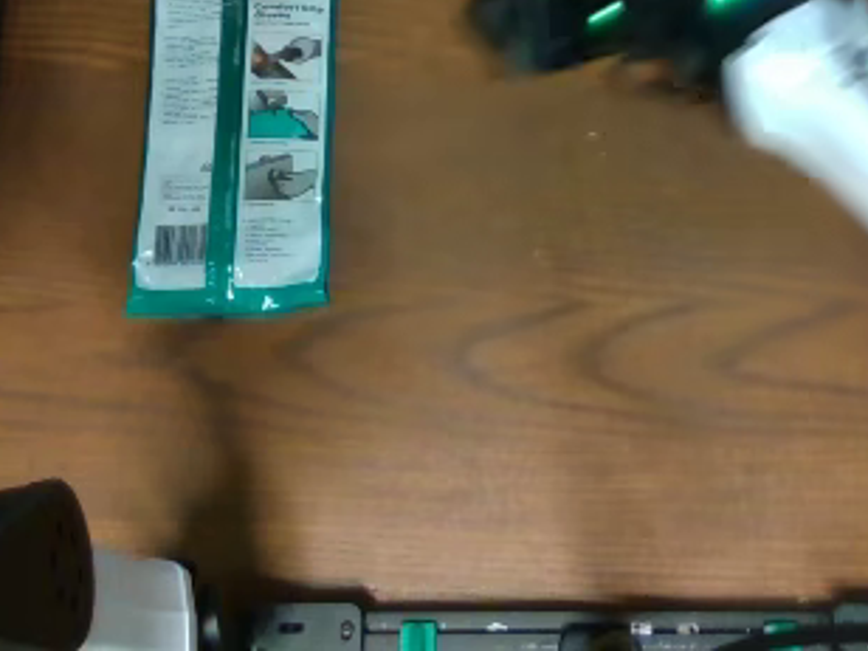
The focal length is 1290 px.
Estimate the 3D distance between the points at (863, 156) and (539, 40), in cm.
26.8
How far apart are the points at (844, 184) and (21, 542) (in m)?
0.36
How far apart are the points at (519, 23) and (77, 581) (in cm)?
41.3
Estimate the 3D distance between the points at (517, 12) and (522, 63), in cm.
3.3
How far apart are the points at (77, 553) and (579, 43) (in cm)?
41.0
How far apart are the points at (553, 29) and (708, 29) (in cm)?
16.8
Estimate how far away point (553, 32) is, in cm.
76.9
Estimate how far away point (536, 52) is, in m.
0.76
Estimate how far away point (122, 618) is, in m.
0.60
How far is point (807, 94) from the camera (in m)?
0.57
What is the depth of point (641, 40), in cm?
72.1
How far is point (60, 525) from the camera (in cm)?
47.3
